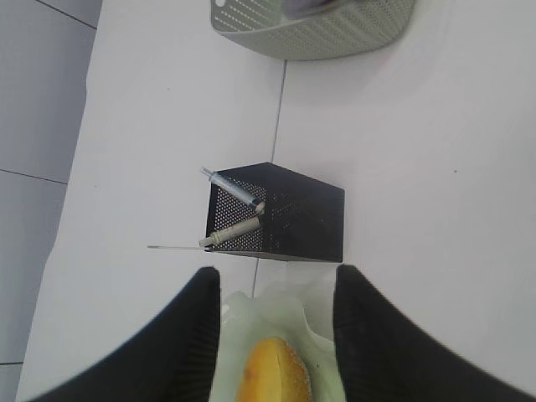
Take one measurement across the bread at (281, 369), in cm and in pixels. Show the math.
Actual size ≈ 5.2 cm
Endpoints: (244, 369), (305, 369)
Size in the image = 305 - 244 = 61 px
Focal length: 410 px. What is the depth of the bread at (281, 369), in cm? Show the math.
Depth = focal length × actual size / size in the image = 410 × 5.2 / 61 = 35.0 cm
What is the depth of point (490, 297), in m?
0.296
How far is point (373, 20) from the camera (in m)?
0.349
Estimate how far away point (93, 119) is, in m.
0.830
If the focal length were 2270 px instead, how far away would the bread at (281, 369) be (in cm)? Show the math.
Depth = focal length × actual size / size in the image = 2270 × 5.2 / 61 = 193.5 cm
